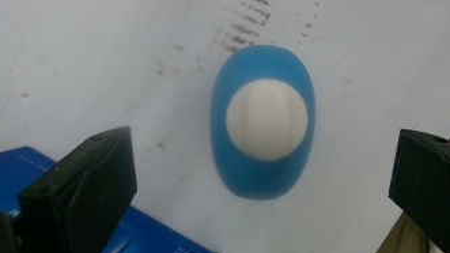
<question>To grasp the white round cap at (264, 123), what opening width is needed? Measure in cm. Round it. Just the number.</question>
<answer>3</answer>
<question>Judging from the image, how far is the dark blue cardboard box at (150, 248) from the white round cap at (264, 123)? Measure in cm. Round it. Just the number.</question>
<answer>22</answer>
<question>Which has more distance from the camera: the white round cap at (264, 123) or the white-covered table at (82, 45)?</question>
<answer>white-covered table</answer>
